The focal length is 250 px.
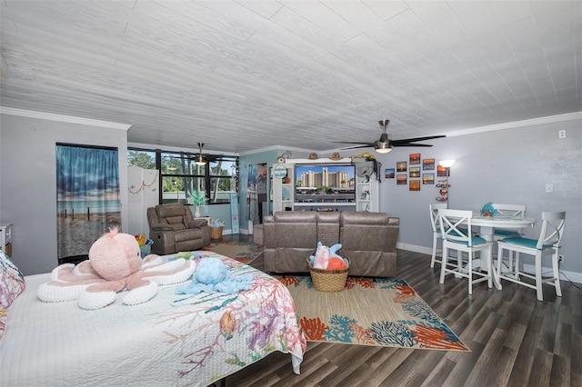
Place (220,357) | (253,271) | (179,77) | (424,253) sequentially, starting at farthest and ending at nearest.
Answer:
1. (424,253)
2. (179,77)
3. (253,271)
4. (220,357)

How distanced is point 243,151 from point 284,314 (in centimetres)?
593

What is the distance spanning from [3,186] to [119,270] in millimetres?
3312

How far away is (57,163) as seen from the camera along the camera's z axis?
3629 millimetres

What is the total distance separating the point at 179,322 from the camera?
1234 millimetres

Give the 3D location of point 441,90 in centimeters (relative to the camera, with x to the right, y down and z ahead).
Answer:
(166, -114, 272)

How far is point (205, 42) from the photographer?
1806 millimetres

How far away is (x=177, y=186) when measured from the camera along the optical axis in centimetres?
658

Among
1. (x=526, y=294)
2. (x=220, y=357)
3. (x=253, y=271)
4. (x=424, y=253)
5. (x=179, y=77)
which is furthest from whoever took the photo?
(x=424, y=253)

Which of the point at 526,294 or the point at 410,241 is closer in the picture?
the point at 526,294

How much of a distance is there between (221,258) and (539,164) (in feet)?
15.9

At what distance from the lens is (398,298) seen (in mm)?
2971

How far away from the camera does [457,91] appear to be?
9.00ft

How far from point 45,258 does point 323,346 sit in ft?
13.5

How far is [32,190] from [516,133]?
7346mm

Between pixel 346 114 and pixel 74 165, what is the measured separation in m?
4.17

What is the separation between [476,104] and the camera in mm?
3152

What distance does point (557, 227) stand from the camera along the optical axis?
332 cm

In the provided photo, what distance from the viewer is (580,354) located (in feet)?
6.42

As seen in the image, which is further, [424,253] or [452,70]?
[424,253]

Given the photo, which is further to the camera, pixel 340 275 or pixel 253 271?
pixel 340 275

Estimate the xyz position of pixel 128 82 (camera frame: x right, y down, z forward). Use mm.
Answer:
(-1633, -1121, 2484)

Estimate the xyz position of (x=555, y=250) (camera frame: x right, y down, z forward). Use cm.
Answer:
(325, 70, 304)
